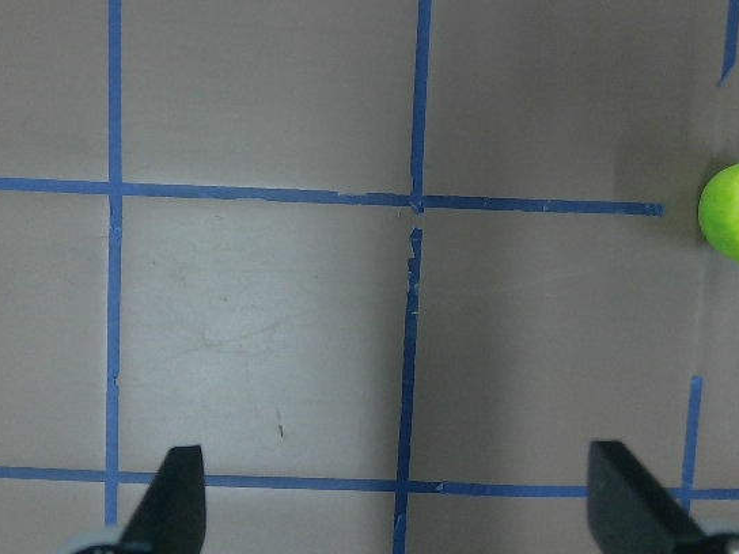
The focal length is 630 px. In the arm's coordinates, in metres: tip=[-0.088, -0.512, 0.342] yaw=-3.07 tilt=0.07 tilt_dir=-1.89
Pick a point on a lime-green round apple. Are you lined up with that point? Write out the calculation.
Lime-green round apple: at (736, 204)
Going straight down, the gripper lands at: (351, 280)
Offset right in the picture ≈ 0.277 m
Offset up in the picture ≈ 0.056 m
Picture right, in the arm's axes = (cos(yaw), sin(yaw)) = (cos(-3.07), sin(-3.07)) = (-0.997, -0.072)
Picture up, in the arm's axes = (-sin(yaw), cos(yaw)) = (0.072, -0.997)
Move = offset right × picture right + offset up × picture up = 0.277 × (-0.997, -0.072) + 0.056 × (0.072, -0.997) = (-0.272, -0.076) m
Goal = tip + move = (-0.088, -0.512) + (-0.272, -0.076) = (-0.360, -0.588) m
Length of the move = √((-0.272)² + (-0.076)²) = 0.282 m
Lined up (within 0.02 m)? 0.282 ≥ 0.02, so no
